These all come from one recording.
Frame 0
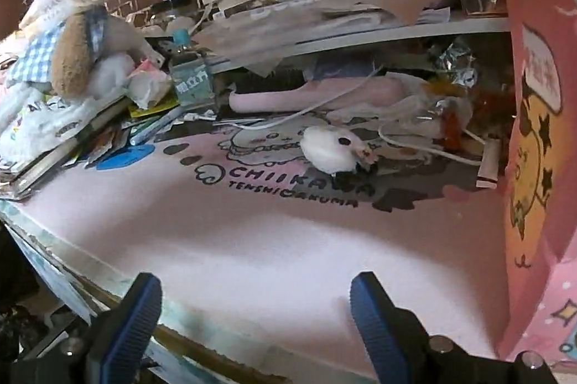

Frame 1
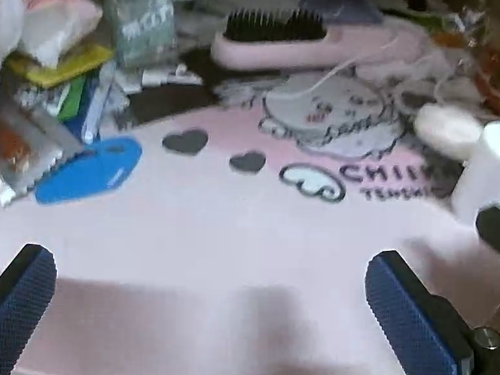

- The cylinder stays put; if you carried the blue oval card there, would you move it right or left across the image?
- right
